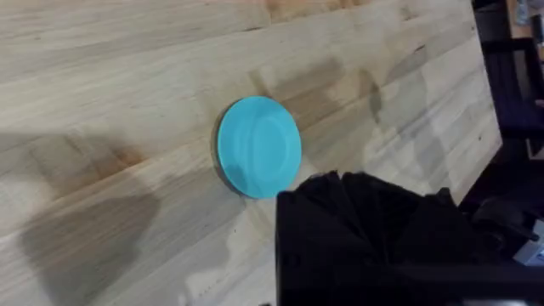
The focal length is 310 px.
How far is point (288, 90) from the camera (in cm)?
39.1
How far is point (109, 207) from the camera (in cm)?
25.7
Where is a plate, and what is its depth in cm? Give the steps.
Position in the image: (259, 147)
Endpoints: (259, 96), (259, 197)
Size in pixels = 197 - 96 = 101 px
Physical size: about 11.5 cm
Distance from the camera = focal length * physical size / size in pixels = 310 * 11.5 / 101 = 35.3 cm
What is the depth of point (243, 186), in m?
0.33
